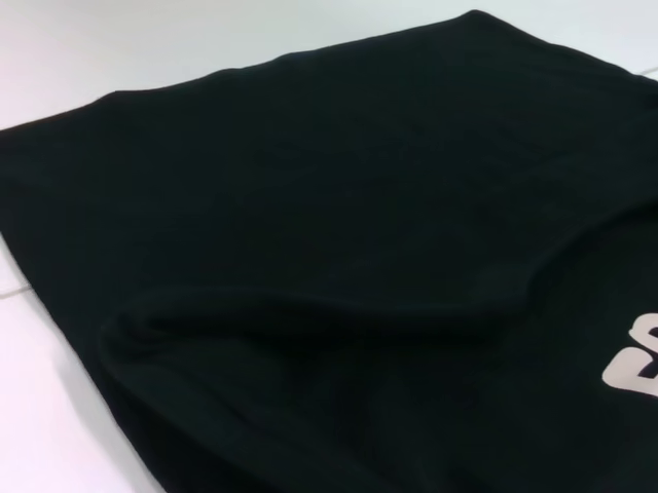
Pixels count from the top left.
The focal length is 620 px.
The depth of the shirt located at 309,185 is 16.1 inches.
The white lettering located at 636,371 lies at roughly 11.4 inches from the camera.
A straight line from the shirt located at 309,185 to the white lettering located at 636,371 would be 8.5 inches long.
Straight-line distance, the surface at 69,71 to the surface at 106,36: 3.5 inches.
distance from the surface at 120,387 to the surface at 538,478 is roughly 6.9 inches
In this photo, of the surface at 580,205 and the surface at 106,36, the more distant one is the surface at 106,36.
